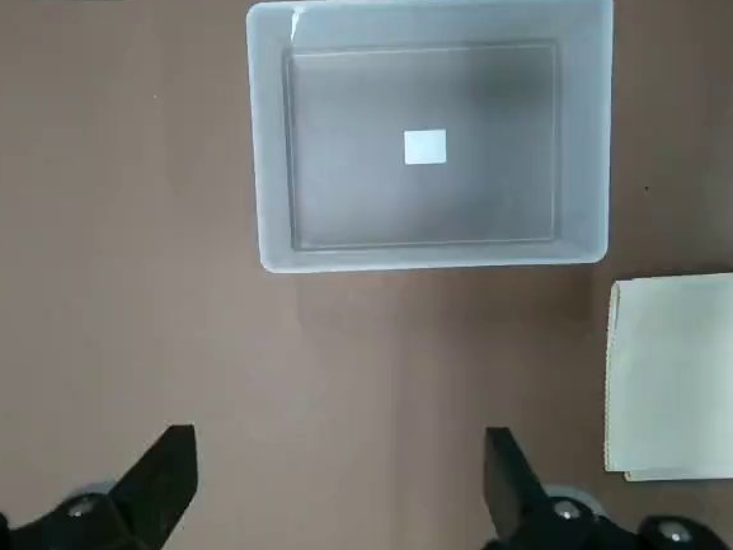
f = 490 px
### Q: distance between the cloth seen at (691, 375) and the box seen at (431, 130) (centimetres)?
Approx. 40.9 cm

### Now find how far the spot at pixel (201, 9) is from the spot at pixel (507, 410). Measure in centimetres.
Approx. 57.2 cm

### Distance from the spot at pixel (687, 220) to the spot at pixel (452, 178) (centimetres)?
Approx. 26.9 cm

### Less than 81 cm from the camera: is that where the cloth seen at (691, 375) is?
Yes

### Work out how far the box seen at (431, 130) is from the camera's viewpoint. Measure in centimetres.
Approx. 54.5 cm

